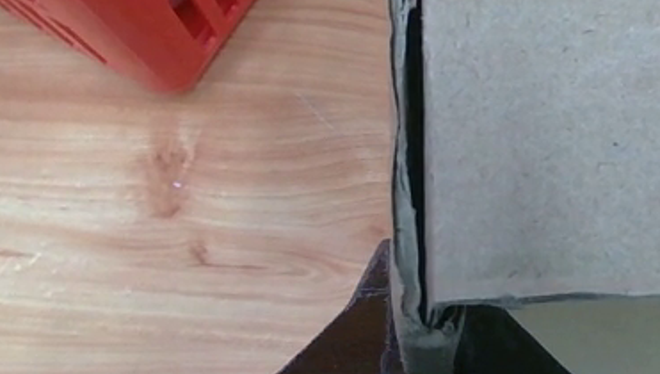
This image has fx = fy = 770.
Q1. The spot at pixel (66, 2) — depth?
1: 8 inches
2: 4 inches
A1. 1

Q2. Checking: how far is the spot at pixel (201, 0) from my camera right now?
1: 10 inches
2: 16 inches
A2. 1

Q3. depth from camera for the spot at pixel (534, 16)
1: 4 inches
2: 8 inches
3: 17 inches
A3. 1

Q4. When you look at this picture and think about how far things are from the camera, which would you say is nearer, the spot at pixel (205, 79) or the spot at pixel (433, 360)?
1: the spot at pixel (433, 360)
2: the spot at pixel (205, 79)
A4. 1

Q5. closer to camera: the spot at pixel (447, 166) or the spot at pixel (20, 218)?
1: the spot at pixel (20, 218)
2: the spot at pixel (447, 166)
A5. 2

